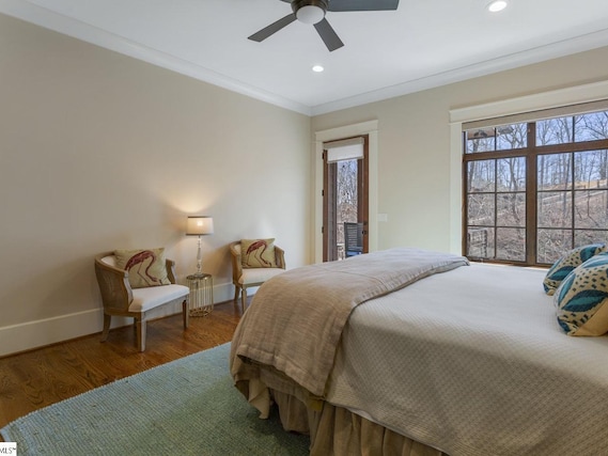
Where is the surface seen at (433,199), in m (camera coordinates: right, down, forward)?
(1.65, -0.37, 3.96)

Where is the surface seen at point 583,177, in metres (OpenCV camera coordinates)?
(2.85, -0.51, 3.10)

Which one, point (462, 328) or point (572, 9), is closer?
point (462, 328)

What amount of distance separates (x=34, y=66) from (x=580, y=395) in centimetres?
411

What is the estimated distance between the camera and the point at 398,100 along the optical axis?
427 cm

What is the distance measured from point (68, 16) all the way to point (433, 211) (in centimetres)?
423

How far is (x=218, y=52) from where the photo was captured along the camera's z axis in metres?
3.46

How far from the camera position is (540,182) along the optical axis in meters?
3.33

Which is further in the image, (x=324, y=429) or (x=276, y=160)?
(x=276, y=160)

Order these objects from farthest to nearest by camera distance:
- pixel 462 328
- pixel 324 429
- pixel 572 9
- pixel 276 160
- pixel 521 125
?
pixel 276 160, pixel 521 125, pixel 572 9, pixel 324 429, pixel 462 328

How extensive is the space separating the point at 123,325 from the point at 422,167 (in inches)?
154

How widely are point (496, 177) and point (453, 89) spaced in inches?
47.5

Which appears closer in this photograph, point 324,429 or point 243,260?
point 324,429

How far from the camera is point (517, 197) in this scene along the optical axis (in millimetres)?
3478

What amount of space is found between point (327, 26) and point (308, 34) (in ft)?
2.34

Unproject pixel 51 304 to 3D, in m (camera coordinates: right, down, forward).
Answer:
(-2.26, 0.69, 2.93)

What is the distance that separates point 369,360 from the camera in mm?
1327

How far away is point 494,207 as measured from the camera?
11.9 ft

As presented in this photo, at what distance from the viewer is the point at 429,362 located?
1.17 metres

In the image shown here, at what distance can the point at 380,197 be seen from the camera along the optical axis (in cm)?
445

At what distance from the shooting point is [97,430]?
174cm

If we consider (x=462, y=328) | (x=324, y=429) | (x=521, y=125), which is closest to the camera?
(x=462, y=328)

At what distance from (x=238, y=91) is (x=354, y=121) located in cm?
172
